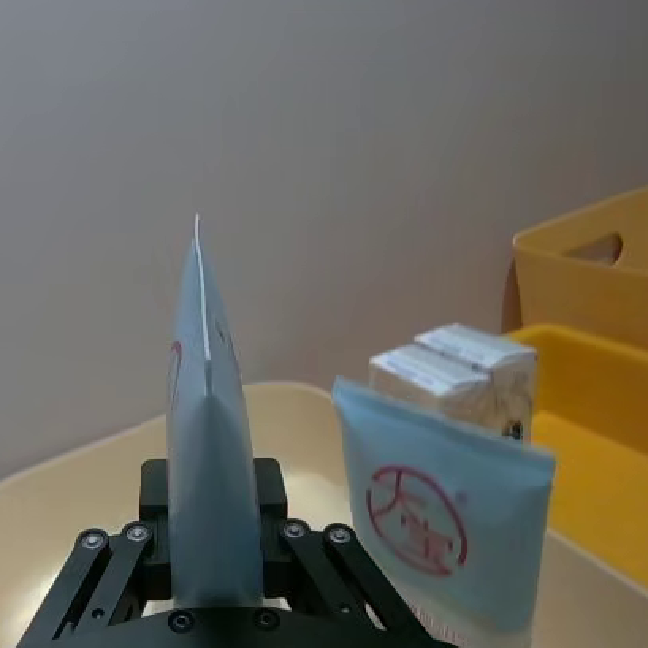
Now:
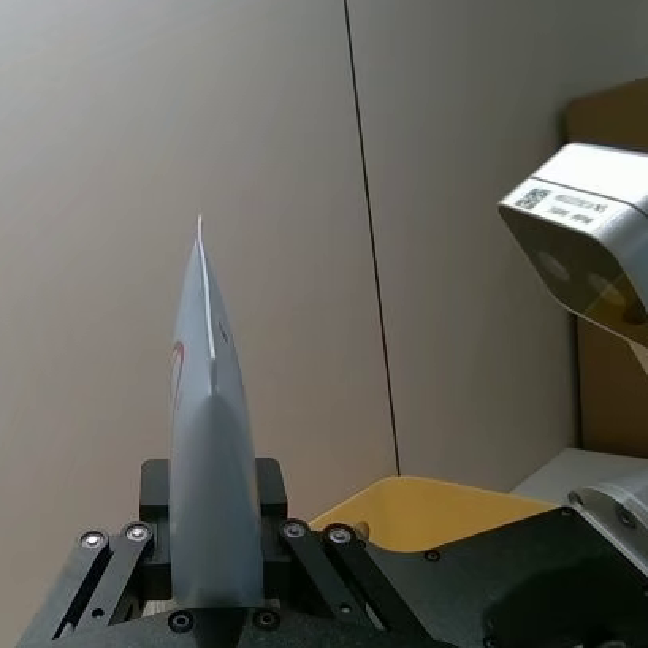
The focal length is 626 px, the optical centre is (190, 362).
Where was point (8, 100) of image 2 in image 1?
out of view
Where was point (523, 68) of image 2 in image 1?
out of view
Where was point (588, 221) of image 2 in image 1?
out of view
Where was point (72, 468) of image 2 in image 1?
[269, 96]
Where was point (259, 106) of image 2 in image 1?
out of view
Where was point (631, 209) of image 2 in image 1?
out of view
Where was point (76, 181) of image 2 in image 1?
out of view
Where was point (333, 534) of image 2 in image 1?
on the gripper
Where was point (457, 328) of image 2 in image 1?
out of view
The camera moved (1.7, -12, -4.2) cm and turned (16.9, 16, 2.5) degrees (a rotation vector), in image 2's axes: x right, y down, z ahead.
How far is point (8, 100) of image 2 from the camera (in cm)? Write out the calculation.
Same point in image 1: out of view, so can't triangulate
Depth by eye ≈ 40.9 cm
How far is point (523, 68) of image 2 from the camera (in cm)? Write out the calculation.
Same point in image 1: out of view, so can't triangulate
Depth by eye ≈ 80.4 cm
